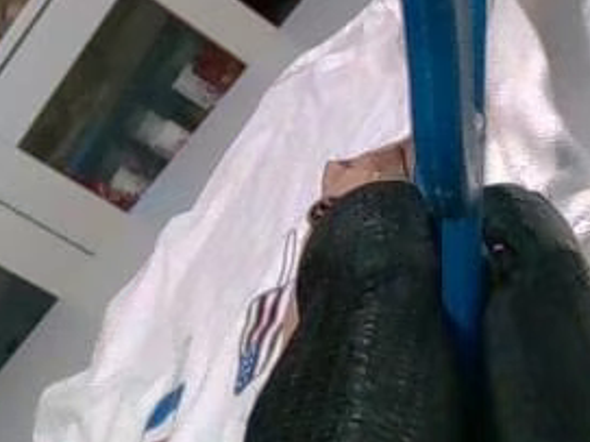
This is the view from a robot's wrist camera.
depth of the spot at (247, 266)
[centimetres] Roughly is fine. 45 cm.
Compute the norm of the vector from the spot at (499, 210) to the spot at (501, 436). [centimetres] Roughly is fine. 3 cm.
What's the range from the camera to the spot at (353, 401)? [centimetres] Roughly is fine. 6 cm.
The spot at (118, 388): how much farther than the spot at (501, 436)? [centimetres] Roughly is fine. 45 cm.
Depth-wise, how much farther is the spot at (40, 75) than the spot at (192, 410)? [centimetres] Roughly is fine. 69 cm.
Estimate the camera's range to the spot at (499, 210). [centimetres] Roughly is fine. 8 cm.
